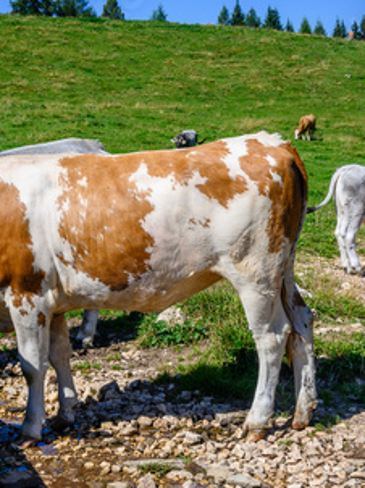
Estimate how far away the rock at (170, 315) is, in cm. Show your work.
Endpoints: (156, 319), (185, 319)
Real size: about 35.5 cm
Size in pixels = 185 - 156 = 29 px
Focal length: about 670 px
Depth = focal length * real size / size in pixels = 670 * 35.5 / 29 = 820.2 cm
